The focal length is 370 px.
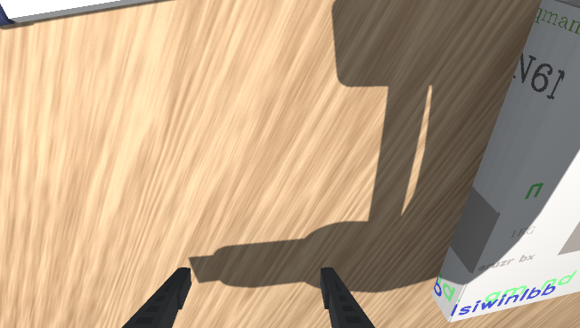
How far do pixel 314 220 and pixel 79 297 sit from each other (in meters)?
0.125

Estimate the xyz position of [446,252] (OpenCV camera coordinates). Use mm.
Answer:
(100, 57, 240)

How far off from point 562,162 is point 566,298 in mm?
221

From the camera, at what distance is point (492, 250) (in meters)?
0.209

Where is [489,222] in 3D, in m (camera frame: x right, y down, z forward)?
(0.104, 0.030, 0.196)

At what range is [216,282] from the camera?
0.670 feet

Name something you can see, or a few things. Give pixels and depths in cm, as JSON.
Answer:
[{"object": "book", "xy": [566, 160], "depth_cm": 17.5}]

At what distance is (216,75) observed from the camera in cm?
13.4

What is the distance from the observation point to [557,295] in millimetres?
265

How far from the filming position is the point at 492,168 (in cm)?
18.8

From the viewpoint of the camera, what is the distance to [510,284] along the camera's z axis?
239 mm

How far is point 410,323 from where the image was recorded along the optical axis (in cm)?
28.9

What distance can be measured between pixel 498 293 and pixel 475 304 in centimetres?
1.6

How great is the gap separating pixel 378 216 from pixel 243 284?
0.085 metres

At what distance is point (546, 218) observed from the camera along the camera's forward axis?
0.202 metres
